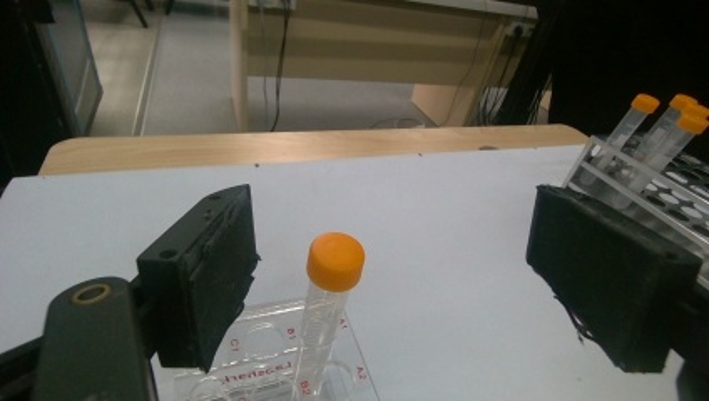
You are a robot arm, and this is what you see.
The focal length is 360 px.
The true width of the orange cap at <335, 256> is 0.020 m.
